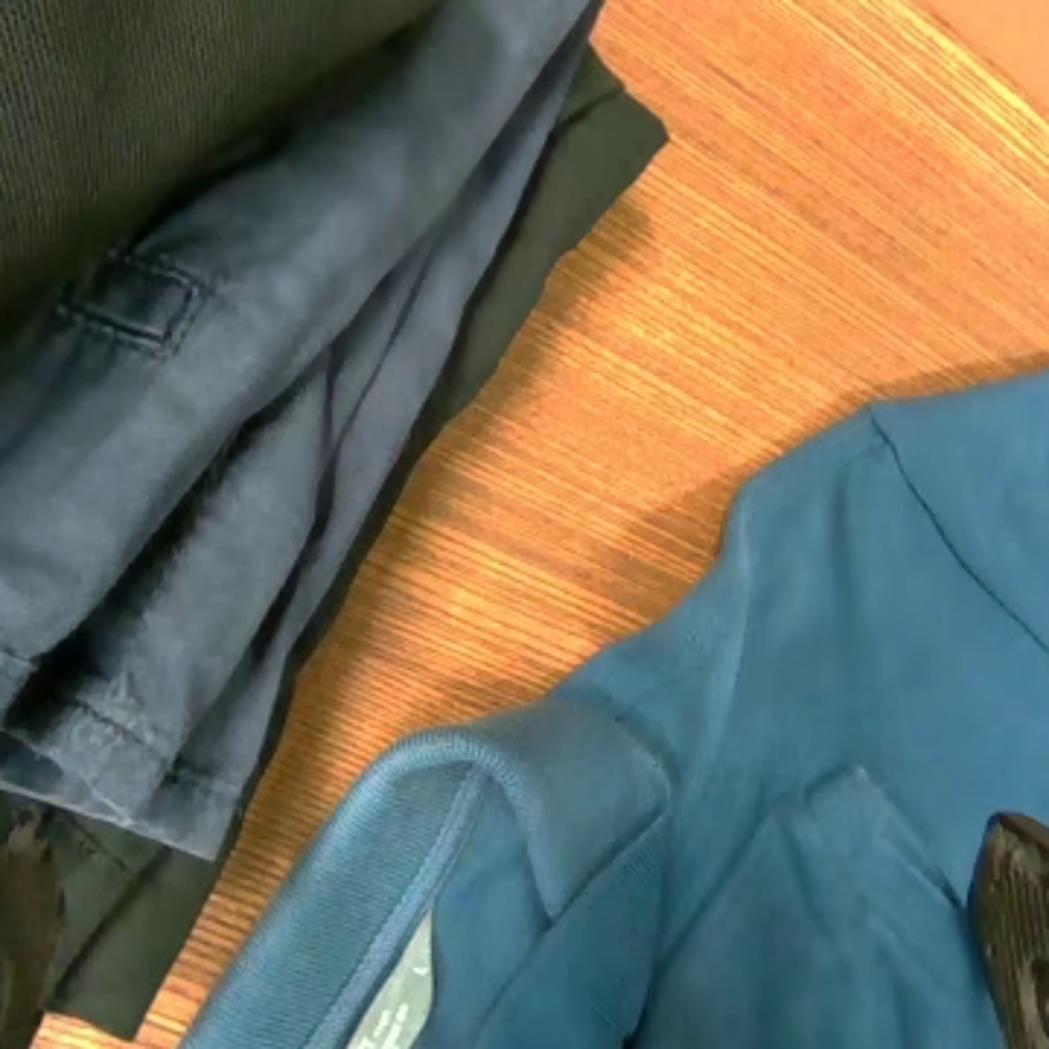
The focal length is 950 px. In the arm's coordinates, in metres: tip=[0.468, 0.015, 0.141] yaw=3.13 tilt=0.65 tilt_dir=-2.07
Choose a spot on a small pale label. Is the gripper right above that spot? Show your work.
Small pale label: at (400, 1003)
Spot straight below the gripper: (311, 720)
Gap right in the picture ≈ 0.023 m
Gap up in the picture ≈ -0.070 m
Picture right, in the arm's axes = (cos(yaw), sin(yaw)) = (cos(3.13), sin(3.13)) = (-1.000, 0.012)
Picture up, in the arm's axes = (-sin(yaw), cos(yaw)) = (-0.012, -1.000)
Move = gap right × picture right + gap up × picture up = 0.023 × (-1.000, 0.012) + (-0.070) × (-0.012, -1.000) = (-0.022, 0.070) m
New position = tip + move = (0.468, 0.015) + (-0.022, 0.070) = (0.446, 0.085) m
Length of the move = √((-0.022)² + 0.070²) = 0.073 m
Lined up (within 0.02 m)? 0.073 ≥ 0.02, so no
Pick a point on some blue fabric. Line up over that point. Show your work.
Blue fabric: at (1030, 616)
Spot straight below the gripper: (311, 720)
Gap right in the picture ≈ 0.233 m
Gap up in the picture ≈ 0.029 m
Picture right, in the arm's axes = (cos(yaw), sin(yaw)) = (cos(3.13), sin(3.13)) = (-1.000, 0.012)
Picture up, in the arm's axes = (-sin(yaw), cos(yaw)) = (-0.012, -1.000)
Move = gap right × picture right + gap up × picture up = 0.233 × (-1.000, 0.012) + 0.029 × (-0.012, -1.000) = (-0.233, -0.026) m
New position = tip + move = (0.468, 0.015) + (-0.233, -0.026) = (0.235, -0.011) m
Length of the move = √((-0.233)² + (-0.026)²) = 0.234 m
Lined up before the move (within 0.02 m)? 0.234 ≥ 0.02, so no
